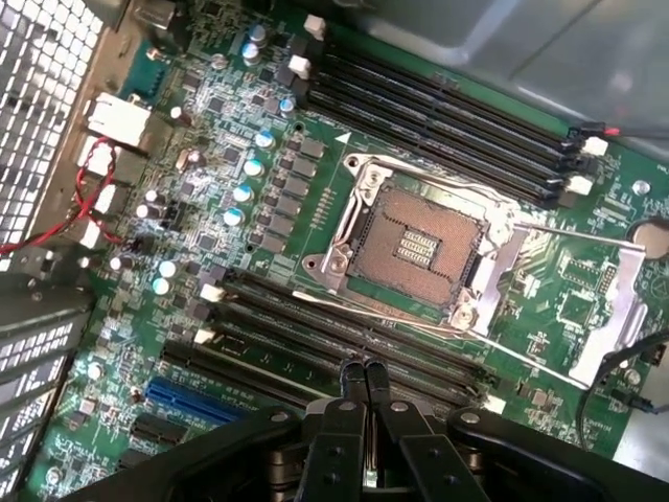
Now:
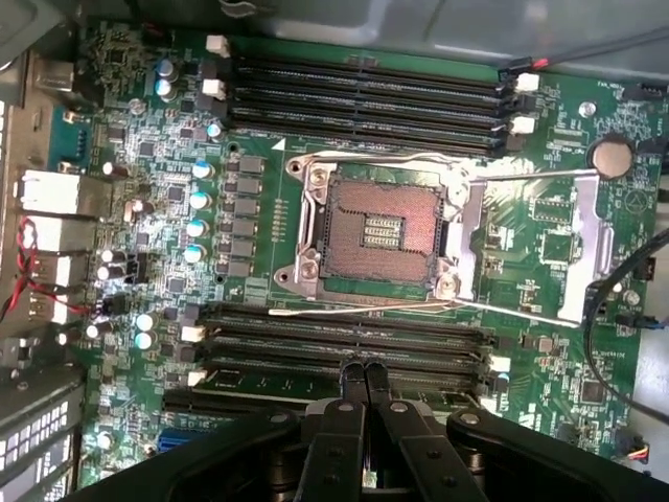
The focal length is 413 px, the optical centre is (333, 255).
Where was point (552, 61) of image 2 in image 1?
[623, 133]
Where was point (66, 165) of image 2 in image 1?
[135, 98]
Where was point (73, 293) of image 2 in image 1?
[106, 221]
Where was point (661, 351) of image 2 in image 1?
[643, 436]
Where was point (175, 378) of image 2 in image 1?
[179, 330]
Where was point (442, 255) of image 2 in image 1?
[467, 286]
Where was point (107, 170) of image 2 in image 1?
[174, 114]
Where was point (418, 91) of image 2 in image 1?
[489, 125]
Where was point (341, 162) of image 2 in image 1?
[397, 171]
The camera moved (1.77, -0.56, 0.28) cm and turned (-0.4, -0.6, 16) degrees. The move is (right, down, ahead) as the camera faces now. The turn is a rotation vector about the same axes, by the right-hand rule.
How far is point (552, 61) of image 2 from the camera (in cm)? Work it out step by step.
In image 1: (623, 133)
Lens distortion: small
With the camera's turn undone = (623, 133) rotated by (0.4, 0.6, -16) degrees = (584, 52)
Parallax in x = 584 - 552 = 32 px
Pixels from centre = 584 - 333 = 251 px
Depth = (focal length * move right - pixels from centre * move ahead) / parallax = (413 * 1.77 - 251 * 0.28) / 32 = (731.01 - 70.28) / 32 = 660.73 / 32 = 20.6 cm
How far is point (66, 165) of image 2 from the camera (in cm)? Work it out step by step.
In image 1: (135, 98)
Lens distortion: small
With the camera's turn undone = (135, 98) rotated by (0.4, 0.6, -16) degrees = (104, 156)
Parallax in x = 104 - 66 = 38 px
Pixels from centre = 104 - 333 = -229 px
Depth = (focal length * move right - pixels from centre * move ahead) / parallax = (413 * 1.77 - (-229) * 0.28) / 38 = (731.01 - (-64.12)) / 38 = 795.13 / 38 = 20.9 cm
